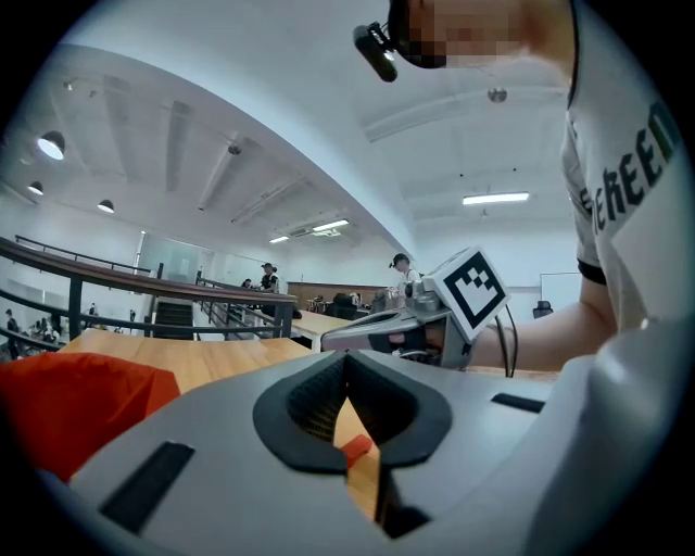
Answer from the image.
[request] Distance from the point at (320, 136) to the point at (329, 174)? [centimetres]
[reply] about 43.2 centimetres
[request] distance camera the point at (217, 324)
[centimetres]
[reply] about 229.9 centimetres
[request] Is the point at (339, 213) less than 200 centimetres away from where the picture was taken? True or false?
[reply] false
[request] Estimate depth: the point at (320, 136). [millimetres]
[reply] about 1341 millimetres
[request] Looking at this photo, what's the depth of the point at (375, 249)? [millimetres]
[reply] about 4575 millimetres
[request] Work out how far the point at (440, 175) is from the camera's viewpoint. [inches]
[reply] about 102.7 inches
